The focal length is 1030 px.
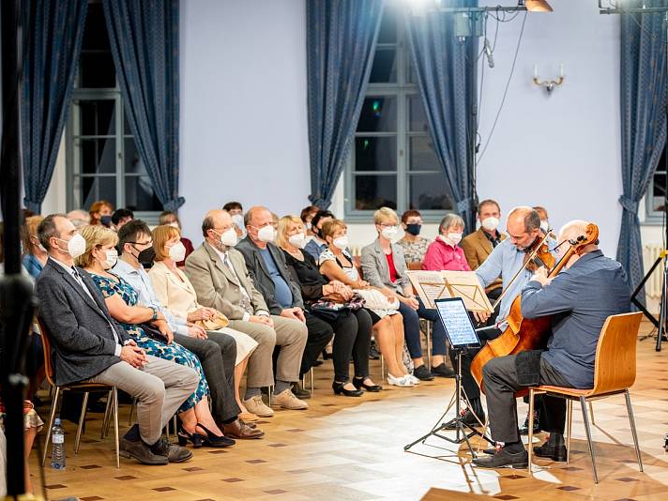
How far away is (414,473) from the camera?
491 centimetres

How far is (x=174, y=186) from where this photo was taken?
11187mm

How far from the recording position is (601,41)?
11005 millimetres

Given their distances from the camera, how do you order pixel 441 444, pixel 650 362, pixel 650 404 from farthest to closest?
1. pixel 650 362
2. pixel 650 404
3. pixel 441 444

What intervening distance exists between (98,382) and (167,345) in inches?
21.5

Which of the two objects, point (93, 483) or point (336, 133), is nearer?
point (93, 483)

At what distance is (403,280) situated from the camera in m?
8.27

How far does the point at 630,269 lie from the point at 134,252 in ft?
21.8

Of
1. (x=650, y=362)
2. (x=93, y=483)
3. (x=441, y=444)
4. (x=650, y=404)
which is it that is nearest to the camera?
(x=93, y=483)

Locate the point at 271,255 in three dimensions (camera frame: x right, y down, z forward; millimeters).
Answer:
(-439, 36, 7225)

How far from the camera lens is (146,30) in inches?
438

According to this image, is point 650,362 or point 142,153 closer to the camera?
point 650,362

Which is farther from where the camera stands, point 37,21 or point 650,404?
point 37,21

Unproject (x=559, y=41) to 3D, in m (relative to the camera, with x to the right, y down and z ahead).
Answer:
(2.41, -2.23, 10.99)

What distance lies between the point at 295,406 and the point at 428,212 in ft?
16.6

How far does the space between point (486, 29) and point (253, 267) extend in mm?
5109

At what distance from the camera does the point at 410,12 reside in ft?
34.8

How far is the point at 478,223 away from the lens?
10804mm

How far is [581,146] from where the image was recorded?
436 inches

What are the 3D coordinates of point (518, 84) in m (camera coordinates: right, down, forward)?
(1.98, -1.78, 11.06)

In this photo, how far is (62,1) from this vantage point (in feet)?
36.8

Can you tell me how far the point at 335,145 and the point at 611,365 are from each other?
6587 mm

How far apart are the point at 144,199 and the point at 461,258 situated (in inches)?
184
